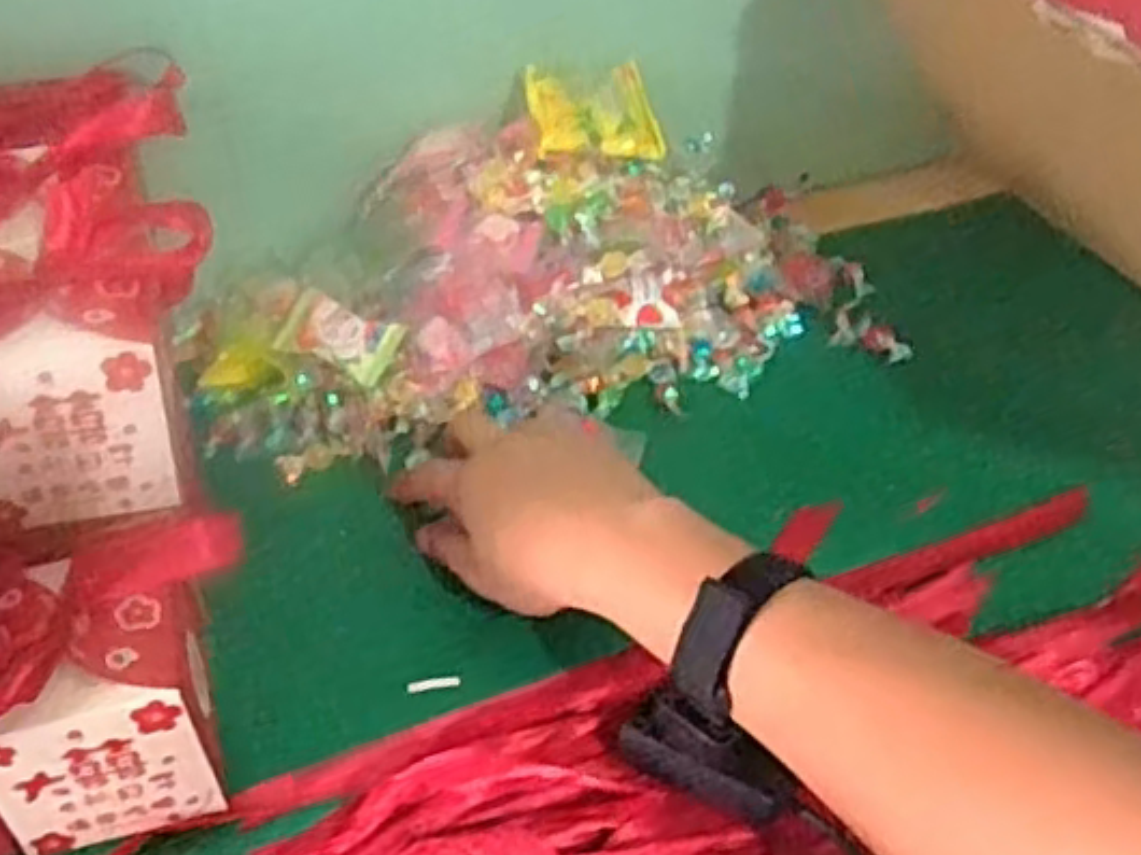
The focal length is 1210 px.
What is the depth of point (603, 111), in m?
0.688
